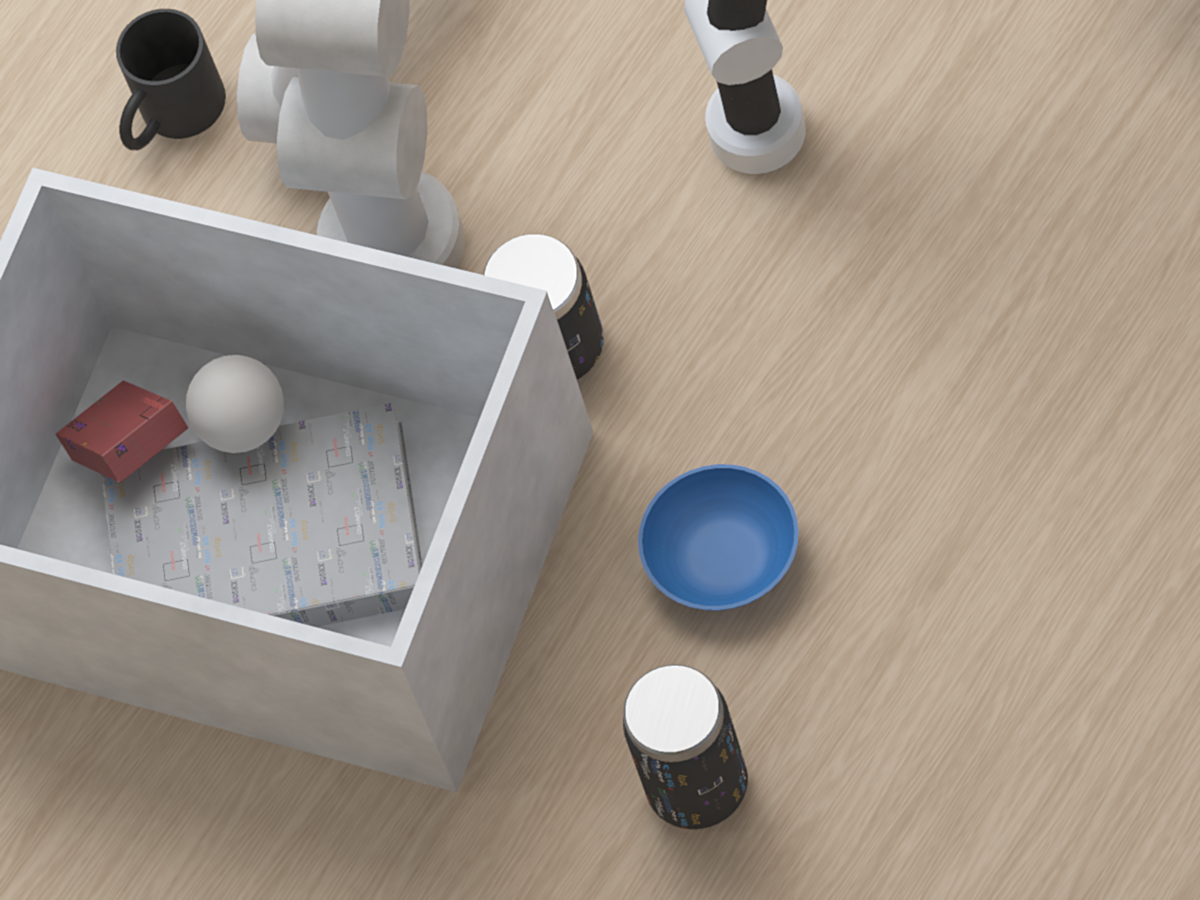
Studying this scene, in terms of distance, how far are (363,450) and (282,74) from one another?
0.283 m

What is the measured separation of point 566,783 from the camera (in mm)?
3544

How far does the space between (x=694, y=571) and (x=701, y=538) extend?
0.027 m

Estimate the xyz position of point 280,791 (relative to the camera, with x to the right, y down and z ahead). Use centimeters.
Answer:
(-23.1, 24.7, 357.4)

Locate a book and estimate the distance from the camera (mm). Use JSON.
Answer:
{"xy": [277, 521], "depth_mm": 3633}

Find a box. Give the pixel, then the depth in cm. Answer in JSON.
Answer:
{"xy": [122, 431], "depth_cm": 363.8}

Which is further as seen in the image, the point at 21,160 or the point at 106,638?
the point at 21,160

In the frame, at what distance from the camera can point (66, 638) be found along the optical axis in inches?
139.40

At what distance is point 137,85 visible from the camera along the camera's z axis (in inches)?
148.68

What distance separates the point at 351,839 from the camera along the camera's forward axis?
3.549 metres

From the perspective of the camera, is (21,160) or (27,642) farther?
(21,160)

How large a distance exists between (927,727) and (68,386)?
70.4 cm

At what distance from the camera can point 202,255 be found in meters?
3.591

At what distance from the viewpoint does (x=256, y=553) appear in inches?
142.67

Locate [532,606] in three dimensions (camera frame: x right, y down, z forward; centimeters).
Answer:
(-4.9, 11.4, 361.2)

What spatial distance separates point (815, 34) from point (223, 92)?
46.1cm

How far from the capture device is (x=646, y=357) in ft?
12.108

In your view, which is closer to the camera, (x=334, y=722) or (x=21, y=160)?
(x=334, y=722)

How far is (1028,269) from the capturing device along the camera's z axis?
12.062 feet
